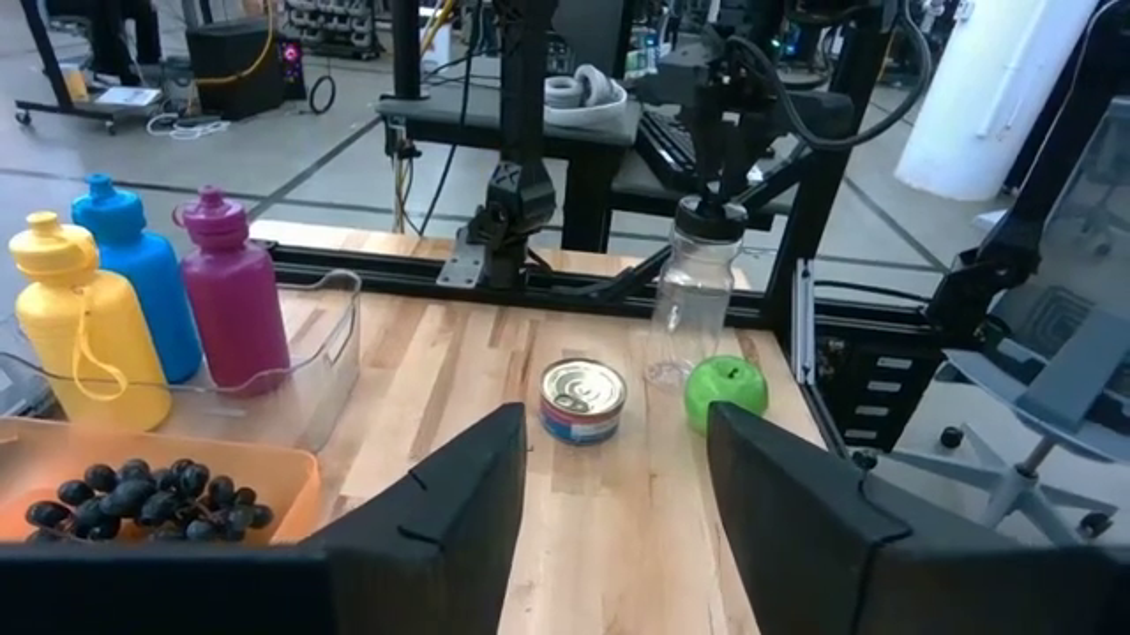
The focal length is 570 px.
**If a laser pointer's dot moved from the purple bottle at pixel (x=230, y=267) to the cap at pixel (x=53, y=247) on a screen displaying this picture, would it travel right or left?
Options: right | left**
left

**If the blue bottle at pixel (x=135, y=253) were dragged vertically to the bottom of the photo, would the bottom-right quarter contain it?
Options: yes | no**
no

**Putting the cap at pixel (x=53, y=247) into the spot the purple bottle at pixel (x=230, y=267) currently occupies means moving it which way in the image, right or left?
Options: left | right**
right

